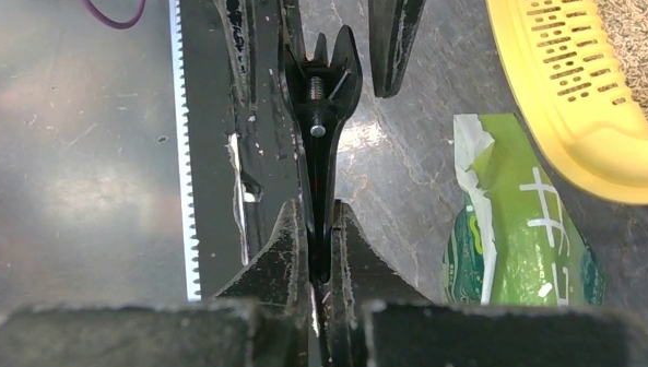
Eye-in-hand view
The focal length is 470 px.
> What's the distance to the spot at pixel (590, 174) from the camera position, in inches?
About 12.7 in
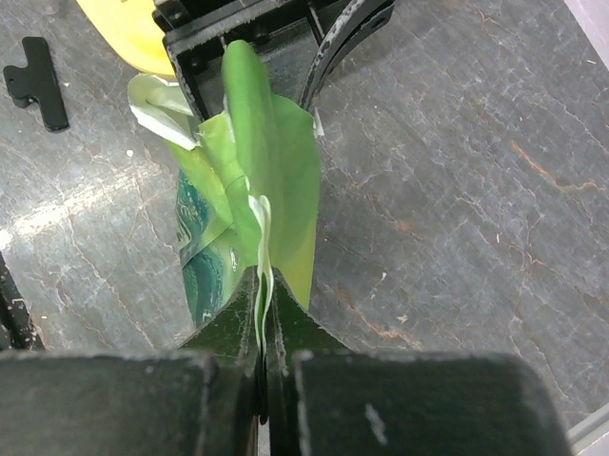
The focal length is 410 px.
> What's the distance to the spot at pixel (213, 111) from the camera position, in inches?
About 7.3 in
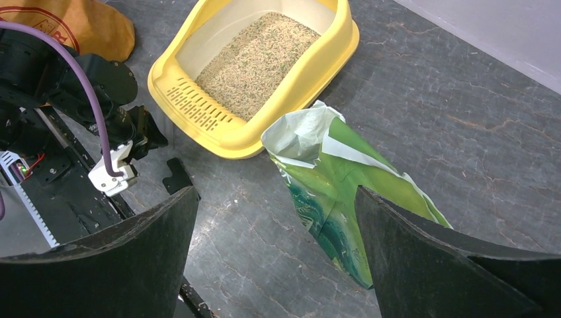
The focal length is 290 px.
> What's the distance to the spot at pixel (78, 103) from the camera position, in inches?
About 14.9 in
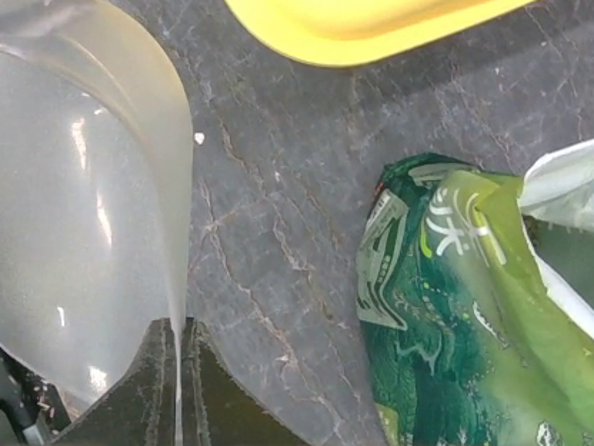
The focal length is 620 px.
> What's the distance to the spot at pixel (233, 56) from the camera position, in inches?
About 15.2 in
